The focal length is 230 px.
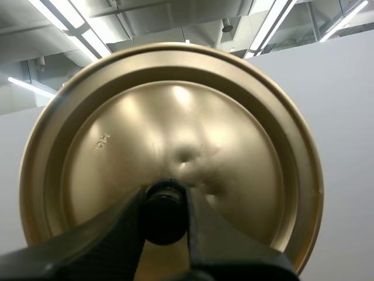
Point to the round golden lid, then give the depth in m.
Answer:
[176, 117], 0.156 m

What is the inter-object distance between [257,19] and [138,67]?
3.14 m

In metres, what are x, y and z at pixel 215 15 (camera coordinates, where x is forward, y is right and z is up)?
(2.277, 0.244, 1.254)

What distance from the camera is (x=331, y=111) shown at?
1.374ft

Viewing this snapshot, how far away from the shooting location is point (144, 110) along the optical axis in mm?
157

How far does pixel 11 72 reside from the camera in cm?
286.3

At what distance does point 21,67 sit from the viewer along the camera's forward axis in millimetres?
2930

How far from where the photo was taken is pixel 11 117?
1.528 feet

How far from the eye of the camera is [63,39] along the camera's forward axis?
7.293ft

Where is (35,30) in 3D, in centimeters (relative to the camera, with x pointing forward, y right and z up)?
(200.3, -138.2, 97.7)

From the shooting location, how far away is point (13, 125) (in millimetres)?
461

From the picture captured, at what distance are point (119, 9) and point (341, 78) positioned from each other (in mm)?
2031

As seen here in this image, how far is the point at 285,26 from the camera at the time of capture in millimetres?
3590

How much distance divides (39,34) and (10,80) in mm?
1134

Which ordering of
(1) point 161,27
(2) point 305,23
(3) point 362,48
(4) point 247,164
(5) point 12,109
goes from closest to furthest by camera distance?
1. (4) point 247,164
2. (3) point 362,48
3. (1) point 161,27
4. (5) point 12,109
5. (2) point 305,23

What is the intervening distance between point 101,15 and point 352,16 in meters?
3.10

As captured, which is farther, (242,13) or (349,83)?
(242,13)
